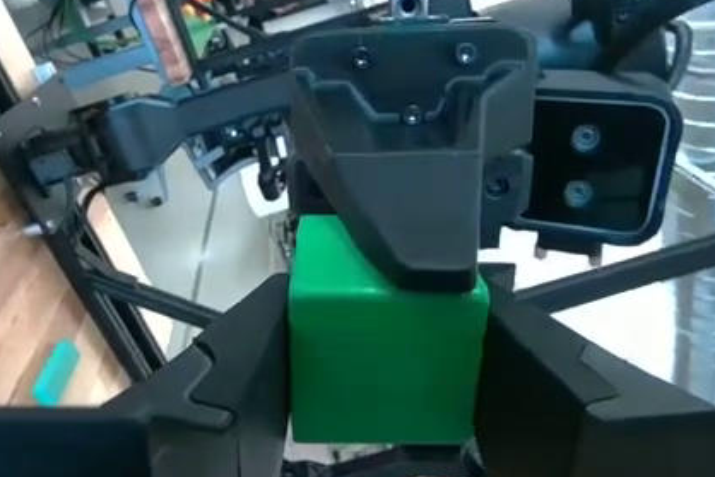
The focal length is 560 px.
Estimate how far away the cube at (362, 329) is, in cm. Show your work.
True size ≈ 3.0 cm
Endpoints: (289, 328), (484, 332)
Size in the image = √((484 − 289)² + (332 − 328)²) = 195 px
Distance from the camera = focal length × true size ÷ size in the image = 560 × 3.0 ÷ 195 = 8.6 cm
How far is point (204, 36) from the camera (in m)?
1.77
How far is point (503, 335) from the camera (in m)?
0.08
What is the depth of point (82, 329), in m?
0.62
